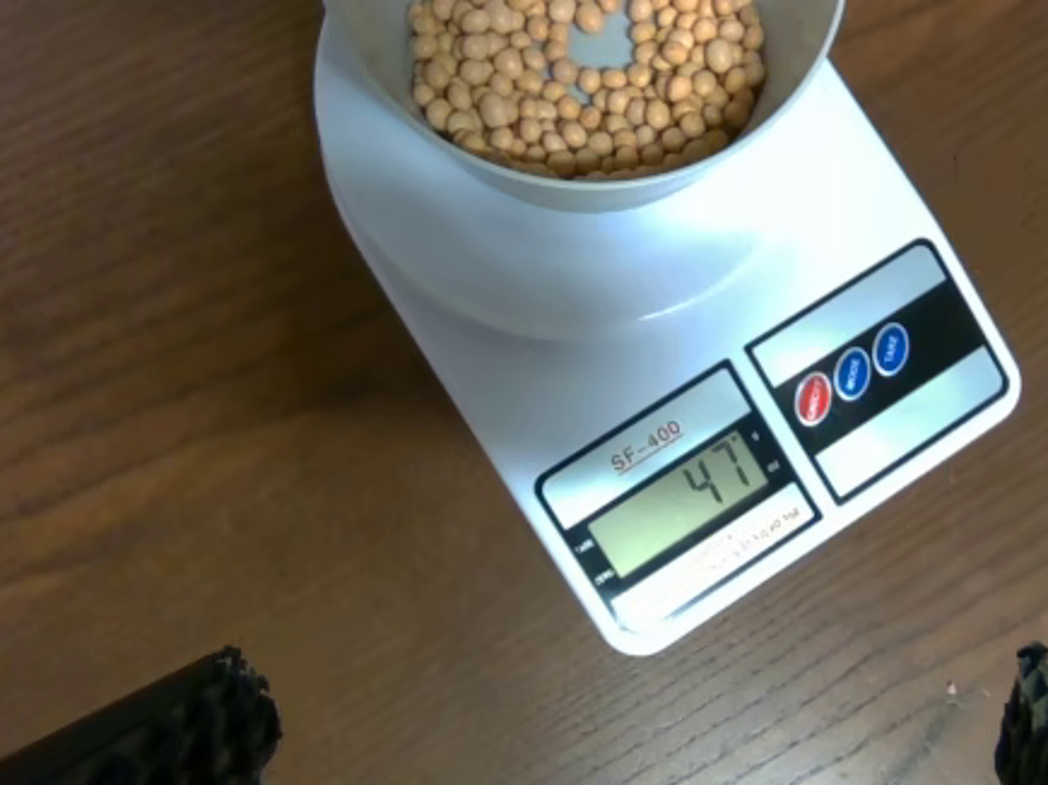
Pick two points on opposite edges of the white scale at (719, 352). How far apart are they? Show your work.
Physical size ≈ 14.9 cm
Opposite edges: (439, 374), (860, 111)
Size in pixels = sqrt((860 - 439)^2 + (374 - 111)^2) = 496 px
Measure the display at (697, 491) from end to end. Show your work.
Physical size ≈ 5.1 cm
Opposite edges: (604, 550), (753, 456)
Size in pixels = sqrt((753 - 604)^2 + (550 - 456)^2) = 176 px
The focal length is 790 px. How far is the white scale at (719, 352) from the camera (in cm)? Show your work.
Distance from the camera = focal length * physical size / size in pixels = 790 * 14.9 / 496 = 23.7 cm
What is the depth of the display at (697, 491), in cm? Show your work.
Distance from the camera = focal length * physical size / size in pixels = 790 * 5.1 / 176 = 22.9 cm
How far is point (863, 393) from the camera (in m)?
0.23
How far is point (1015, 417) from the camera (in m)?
0.26
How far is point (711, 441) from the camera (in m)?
0.23
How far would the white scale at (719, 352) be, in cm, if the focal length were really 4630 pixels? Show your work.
Distance from the camera = focal length * physical size / size in pixels = 4630 * 14.9 / 496 = 139.1 cm
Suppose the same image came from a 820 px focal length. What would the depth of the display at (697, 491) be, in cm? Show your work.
Distance from the camera = focal length * physical size / size in pixels = 820 * 5.1 / 176 = 23.8 cm
